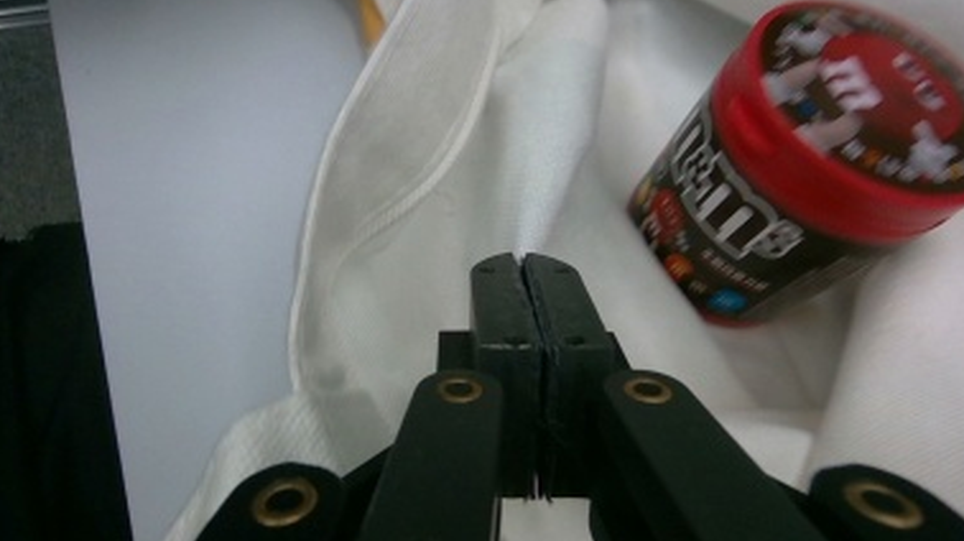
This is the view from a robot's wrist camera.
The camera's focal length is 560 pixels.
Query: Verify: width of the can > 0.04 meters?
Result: Yes
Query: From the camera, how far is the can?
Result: Around 0.116 meters
